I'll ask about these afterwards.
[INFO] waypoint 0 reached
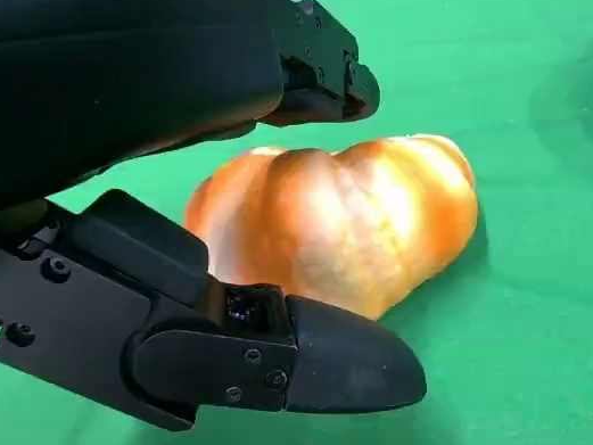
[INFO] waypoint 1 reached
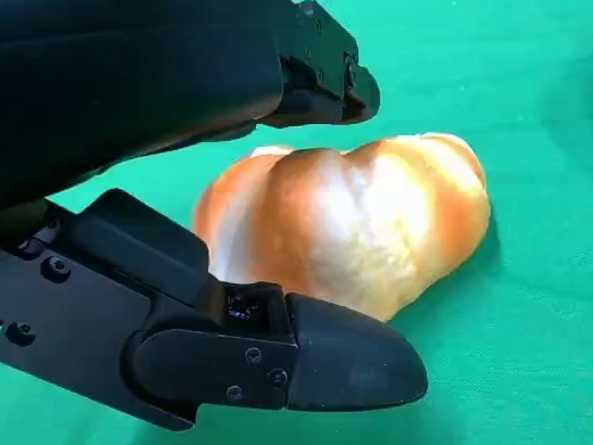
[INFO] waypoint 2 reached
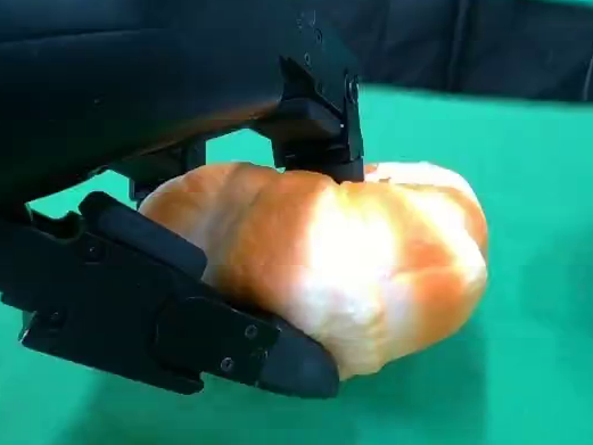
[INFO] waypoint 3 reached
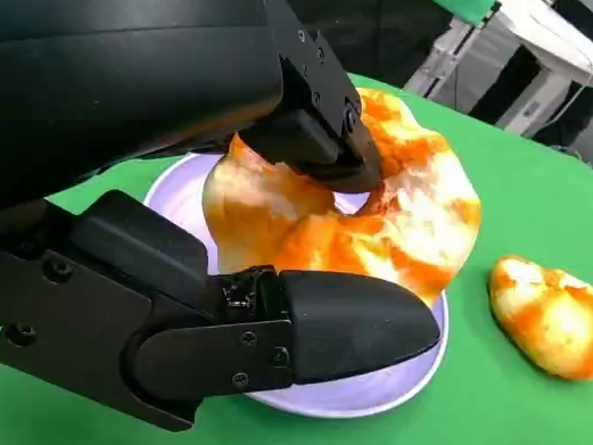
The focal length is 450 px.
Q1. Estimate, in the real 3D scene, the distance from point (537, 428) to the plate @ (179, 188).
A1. Approx. 27.2 centimetres

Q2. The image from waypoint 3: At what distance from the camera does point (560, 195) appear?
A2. Approx. 56.1 centimetres

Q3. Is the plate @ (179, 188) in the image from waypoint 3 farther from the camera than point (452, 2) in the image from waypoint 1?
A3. Nope

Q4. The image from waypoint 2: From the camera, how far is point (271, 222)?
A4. Approx. 11.8 centimetres

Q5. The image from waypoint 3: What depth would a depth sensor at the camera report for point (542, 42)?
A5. Approx. 105.3 centimetres

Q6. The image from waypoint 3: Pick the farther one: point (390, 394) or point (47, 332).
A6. Point (390, 394)

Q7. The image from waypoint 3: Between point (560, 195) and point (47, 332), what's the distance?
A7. Approx. 61.3 centimetres

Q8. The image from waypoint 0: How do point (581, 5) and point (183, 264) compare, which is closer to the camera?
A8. Point (183, 264)

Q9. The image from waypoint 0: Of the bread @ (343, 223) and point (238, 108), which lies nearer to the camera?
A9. Point (238, 108)

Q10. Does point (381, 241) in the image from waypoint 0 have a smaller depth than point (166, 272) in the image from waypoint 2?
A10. Nope

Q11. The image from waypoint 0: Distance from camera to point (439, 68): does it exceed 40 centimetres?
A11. Nope

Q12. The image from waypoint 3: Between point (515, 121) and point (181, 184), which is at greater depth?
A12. Point (515, 121)

